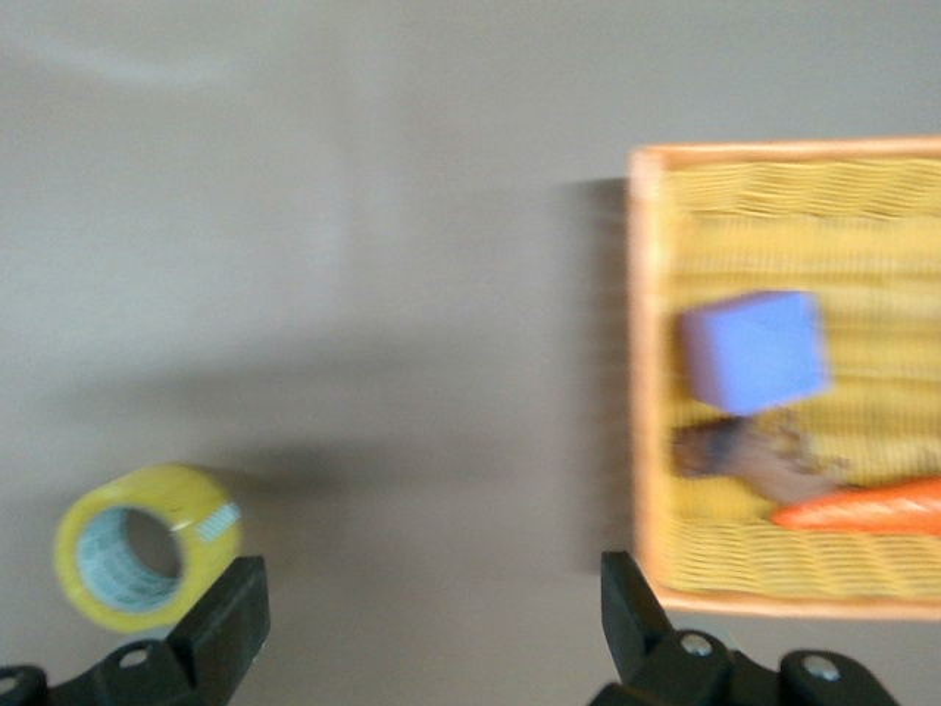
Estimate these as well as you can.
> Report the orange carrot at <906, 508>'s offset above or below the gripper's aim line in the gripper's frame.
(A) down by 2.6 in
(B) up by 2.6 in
(A)
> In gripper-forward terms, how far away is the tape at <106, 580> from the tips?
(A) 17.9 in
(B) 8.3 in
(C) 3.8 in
(B)
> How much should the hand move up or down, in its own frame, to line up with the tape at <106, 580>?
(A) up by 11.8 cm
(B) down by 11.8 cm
(B)
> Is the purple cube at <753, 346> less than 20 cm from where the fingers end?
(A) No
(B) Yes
(A)
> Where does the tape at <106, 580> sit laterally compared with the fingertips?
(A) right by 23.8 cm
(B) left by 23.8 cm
(B)
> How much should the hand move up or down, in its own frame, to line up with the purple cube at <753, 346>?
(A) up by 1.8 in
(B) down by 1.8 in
(A)
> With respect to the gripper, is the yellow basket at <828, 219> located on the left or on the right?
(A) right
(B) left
(A)
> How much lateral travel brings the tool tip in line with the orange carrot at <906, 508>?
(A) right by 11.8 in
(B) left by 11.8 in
(A)
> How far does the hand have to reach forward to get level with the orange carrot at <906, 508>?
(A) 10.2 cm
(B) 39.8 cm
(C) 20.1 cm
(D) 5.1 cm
(C)
